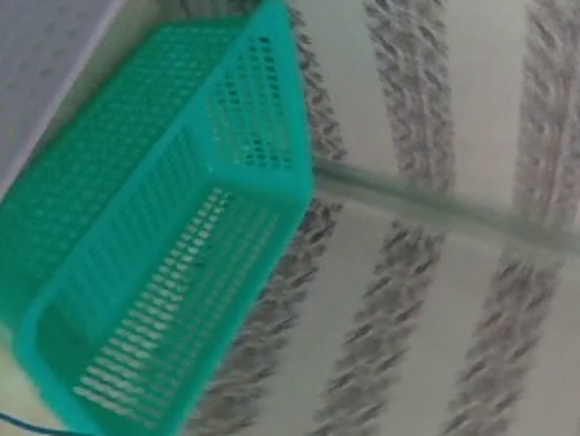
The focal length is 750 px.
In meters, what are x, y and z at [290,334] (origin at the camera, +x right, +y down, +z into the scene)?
(0.002, 0.134, 0.861)

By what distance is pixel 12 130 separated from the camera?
1.444 ft

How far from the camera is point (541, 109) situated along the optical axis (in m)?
0.630

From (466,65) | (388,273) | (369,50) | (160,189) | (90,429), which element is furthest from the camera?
(388,273)

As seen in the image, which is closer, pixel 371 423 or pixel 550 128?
pixel 550 128

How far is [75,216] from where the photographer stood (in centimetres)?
49.4

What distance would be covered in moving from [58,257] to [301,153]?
33.2 centimetres

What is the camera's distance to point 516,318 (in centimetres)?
80.3

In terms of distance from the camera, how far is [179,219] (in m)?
0.764

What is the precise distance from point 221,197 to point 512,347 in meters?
0.351

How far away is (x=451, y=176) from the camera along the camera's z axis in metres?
0.810

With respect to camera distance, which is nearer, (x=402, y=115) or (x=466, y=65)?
(x=466, y=65)

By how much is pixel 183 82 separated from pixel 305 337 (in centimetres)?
38.6

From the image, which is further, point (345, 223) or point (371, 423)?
point (345, 223)

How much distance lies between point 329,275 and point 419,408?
0.187 metres

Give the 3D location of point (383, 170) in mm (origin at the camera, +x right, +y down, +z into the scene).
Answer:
(110, -55, 868)

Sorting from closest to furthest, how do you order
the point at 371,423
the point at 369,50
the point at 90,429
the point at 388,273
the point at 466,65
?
the point at 90,429, the point at 466,65, the point at 369,50, the point at 371,423, the point at 388,273

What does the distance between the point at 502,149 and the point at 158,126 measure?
349 millimetres

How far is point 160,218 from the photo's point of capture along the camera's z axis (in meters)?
0.734

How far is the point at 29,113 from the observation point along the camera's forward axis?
0.443 m

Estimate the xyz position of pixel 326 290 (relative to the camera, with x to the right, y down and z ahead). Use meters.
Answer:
(0.044, 0.085, 0.873)

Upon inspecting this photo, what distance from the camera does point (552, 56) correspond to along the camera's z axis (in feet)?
1.846

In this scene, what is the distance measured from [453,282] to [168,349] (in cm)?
33.3
